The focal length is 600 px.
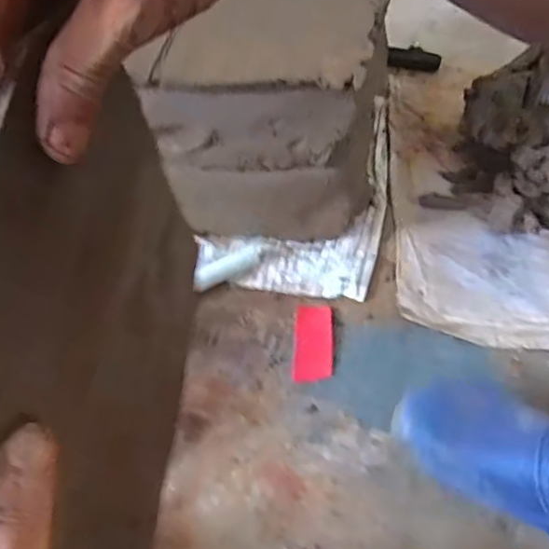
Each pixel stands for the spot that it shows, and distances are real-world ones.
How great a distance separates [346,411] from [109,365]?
1.393 feet

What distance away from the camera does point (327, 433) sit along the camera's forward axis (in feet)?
2.087

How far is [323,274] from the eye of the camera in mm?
775

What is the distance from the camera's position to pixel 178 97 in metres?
0.645

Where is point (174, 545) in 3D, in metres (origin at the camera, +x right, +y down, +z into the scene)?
(-0.097, 0.262, 0.563)

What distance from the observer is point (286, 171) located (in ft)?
2.321

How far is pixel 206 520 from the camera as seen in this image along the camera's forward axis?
0.575 metres

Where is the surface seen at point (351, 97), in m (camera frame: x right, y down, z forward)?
(0.077, -0.177, 0.615)

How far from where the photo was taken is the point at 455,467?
0.552 metres

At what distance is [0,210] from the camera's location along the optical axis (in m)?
0.209

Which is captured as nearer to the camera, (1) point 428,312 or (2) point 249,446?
(2) point 249,446

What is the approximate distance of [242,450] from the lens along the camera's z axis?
0.622 m

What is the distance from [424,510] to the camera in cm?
58.5

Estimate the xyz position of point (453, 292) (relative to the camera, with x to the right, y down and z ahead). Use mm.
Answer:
(222, 23, 756)

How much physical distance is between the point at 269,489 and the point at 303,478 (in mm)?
36

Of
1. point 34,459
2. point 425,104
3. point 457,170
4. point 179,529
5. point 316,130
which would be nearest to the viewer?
point 34,459

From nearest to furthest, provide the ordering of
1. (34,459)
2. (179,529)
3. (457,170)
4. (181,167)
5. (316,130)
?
(34,459)
(179,529)
(316,130)
(181,167)
(457,170)

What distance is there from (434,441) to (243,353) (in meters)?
0.246

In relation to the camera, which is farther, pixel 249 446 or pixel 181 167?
pixel 181 167

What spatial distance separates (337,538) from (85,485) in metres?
0.372

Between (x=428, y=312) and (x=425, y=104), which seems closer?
(x=428, y=312)

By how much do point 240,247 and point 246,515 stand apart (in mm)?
353

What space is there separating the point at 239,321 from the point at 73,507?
486 millimetres
